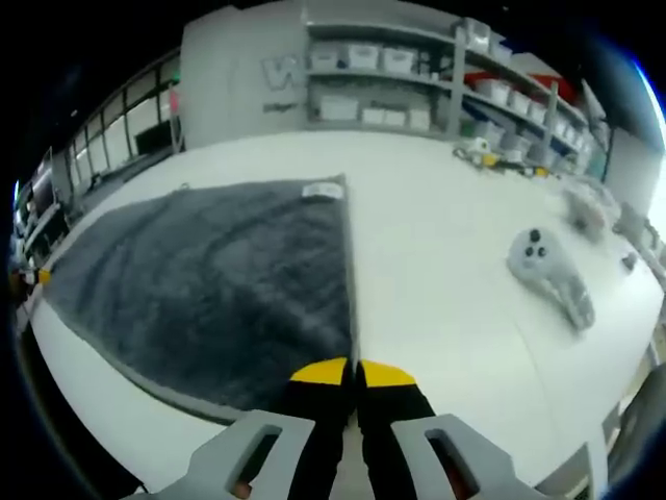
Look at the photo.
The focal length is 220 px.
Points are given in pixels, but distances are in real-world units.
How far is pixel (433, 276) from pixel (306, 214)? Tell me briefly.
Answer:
Around 15.4cm, point to point.
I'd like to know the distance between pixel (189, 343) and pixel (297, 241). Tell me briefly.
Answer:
roughly 13.4cm
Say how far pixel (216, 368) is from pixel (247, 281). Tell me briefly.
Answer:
roughly 7.6cm
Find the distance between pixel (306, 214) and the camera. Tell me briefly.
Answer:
It's roughly 24.7cm from the lens.
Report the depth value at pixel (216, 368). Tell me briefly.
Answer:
10.8cm, roughly.
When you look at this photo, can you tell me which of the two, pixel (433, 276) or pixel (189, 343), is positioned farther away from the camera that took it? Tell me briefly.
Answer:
It would be pixel (433, 276).
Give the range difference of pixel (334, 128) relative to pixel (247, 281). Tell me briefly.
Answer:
Pixel (334, 128) sits 194.7cm further back.
